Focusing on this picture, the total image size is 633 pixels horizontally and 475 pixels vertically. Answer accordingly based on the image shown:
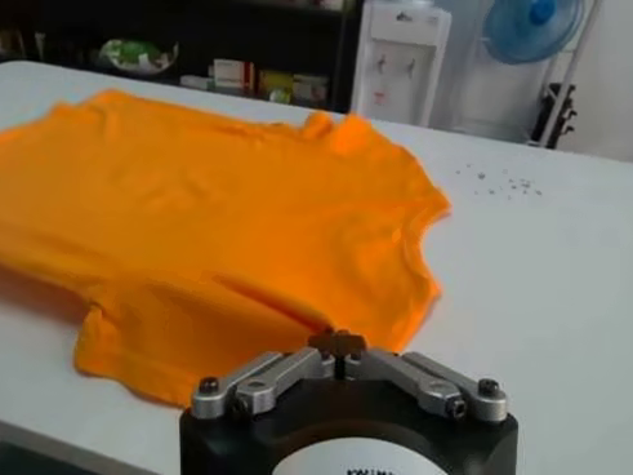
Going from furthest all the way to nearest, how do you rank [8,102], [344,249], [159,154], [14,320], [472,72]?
[472,72] > [8,102] > [159,154] > [344,249] > [14,320]

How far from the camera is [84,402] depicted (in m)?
0.245

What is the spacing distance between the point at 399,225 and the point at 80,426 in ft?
1.015

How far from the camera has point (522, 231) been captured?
0.447 m

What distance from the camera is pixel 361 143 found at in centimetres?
58.4

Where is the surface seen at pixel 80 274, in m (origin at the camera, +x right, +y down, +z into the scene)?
(-0.177, 0.027, 0.314)

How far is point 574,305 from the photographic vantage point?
354mm

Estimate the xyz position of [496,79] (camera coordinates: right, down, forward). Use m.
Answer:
(0.773, -0.676, 1.804)

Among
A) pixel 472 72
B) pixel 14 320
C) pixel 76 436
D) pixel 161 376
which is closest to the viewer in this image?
pixel 76 436

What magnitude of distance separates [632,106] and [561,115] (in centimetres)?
36.6

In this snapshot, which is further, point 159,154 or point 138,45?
point 138,45

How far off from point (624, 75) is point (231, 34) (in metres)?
1.670

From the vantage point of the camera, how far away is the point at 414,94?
62.15 inches

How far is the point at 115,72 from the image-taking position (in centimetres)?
189.8

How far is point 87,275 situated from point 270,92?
1743 mm

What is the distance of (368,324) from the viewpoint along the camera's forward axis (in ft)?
1.028

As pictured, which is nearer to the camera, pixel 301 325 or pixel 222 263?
pixel 301 325

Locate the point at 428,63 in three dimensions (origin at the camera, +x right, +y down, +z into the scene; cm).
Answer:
(39.8, -61.6, 149.9)

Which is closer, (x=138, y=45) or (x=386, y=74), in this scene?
(x=386, y=74)

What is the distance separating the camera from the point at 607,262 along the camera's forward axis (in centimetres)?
41.2

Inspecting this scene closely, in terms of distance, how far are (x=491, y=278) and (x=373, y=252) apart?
108mm

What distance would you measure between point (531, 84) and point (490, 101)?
0.558 ft

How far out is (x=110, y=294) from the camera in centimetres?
29.7
